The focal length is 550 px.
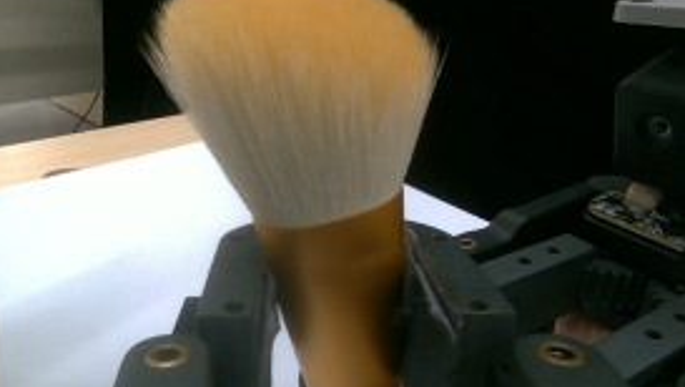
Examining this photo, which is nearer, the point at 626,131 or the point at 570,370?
the point at 570,370

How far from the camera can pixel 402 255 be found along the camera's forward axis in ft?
0.30

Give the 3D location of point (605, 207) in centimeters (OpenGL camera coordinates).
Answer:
(7.3, -0.4, -16.0)

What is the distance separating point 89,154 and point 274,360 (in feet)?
0.99

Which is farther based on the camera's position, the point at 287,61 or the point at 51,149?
the point at 51,149

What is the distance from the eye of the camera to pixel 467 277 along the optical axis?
8.2 centimetres

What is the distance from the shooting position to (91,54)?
1.69 m

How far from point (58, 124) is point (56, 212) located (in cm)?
170.3

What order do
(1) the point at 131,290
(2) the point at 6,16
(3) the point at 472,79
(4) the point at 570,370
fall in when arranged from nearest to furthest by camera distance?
1. (4) the point at 570,370
2. (1) the point at 131,290
3. (3) the point at 472,79
4. (2) the point at 6,16

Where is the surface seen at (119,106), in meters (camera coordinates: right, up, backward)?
(-0.573, 0.223, -1.359)

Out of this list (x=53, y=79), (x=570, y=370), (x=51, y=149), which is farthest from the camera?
(x=53, y=79)

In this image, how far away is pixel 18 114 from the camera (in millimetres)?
1688

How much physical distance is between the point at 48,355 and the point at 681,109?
0.864 feet

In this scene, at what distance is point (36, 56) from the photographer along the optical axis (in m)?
1.51

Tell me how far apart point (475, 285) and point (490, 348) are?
0.01 meters

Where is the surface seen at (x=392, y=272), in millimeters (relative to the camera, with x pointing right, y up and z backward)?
(8, -13, -88)

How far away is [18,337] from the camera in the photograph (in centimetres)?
24.8

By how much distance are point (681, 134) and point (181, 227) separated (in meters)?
0.31

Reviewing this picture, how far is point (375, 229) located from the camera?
0.276ft

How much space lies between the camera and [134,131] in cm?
55.0

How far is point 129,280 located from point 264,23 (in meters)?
0.28

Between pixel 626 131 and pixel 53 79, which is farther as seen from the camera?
pixel 53 79

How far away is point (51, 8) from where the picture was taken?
1495 mm
